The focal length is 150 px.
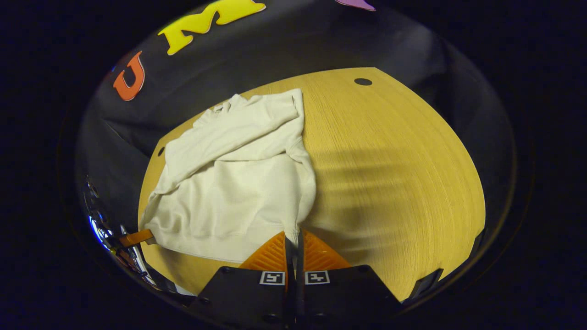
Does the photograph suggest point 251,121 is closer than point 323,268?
No

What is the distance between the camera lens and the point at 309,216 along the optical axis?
0.205m

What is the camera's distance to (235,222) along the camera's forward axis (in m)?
0.206

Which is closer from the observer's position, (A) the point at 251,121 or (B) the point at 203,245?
(B) the point at 203,245

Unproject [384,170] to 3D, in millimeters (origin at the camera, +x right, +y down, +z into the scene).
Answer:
(146, 4, 209)

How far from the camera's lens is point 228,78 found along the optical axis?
0.404m

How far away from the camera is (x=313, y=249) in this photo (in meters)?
0.102

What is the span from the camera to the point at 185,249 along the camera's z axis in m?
0.191

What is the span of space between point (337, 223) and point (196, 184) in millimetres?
285

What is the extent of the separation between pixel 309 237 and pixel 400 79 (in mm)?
703

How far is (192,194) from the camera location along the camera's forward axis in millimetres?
249

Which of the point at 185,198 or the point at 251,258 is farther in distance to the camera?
the point at 185,198

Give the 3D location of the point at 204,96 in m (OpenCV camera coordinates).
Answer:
(-0.365, -0.336, 0.451)

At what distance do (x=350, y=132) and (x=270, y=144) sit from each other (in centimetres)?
15.6

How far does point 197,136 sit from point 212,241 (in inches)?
13.15

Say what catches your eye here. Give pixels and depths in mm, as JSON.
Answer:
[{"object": "wooden table", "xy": [403, 183], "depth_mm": 188}]

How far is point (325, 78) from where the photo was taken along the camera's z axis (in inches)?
15.98

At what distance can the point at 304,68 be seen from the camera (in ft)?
1.396
